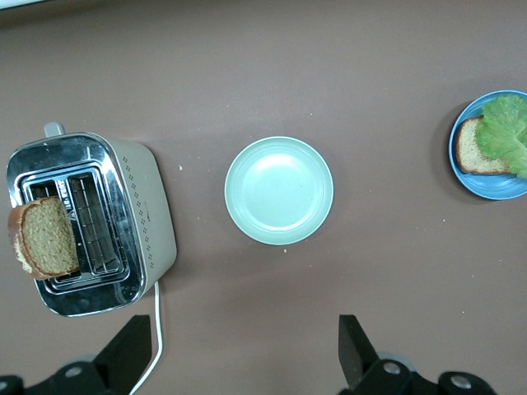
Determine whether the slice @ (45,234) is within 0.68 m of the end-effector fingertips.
Yes
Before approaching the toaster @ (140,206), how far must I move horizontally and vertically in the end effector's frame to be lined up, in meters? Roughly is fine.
Left by 0.17 m; up by 0.03 m
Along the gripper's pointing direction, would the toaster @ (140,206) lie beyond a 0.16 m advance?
Yes
